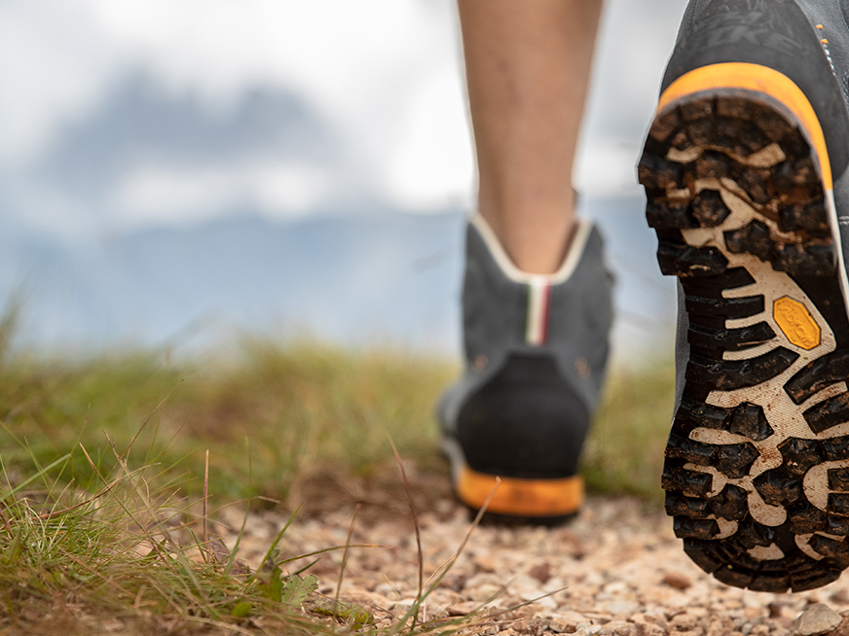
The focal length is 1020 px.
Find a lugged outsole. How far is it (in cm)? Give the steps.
Pixel: (759, 340)
Opposite edges: (731, 64), (793, 587)
Size in pixels = sqrt((793 - 731)**2 + (587 - 64)**2) = 527 px
True size ~ 24.4 cm
Distance from the camera = focal length * true size / size in pixels = 1020 * 24.4 / 527 = 47.2 cm
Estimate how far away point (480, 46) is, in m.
0.653
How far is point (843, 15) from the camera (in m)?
0.491
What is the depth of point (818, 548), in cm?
50.1
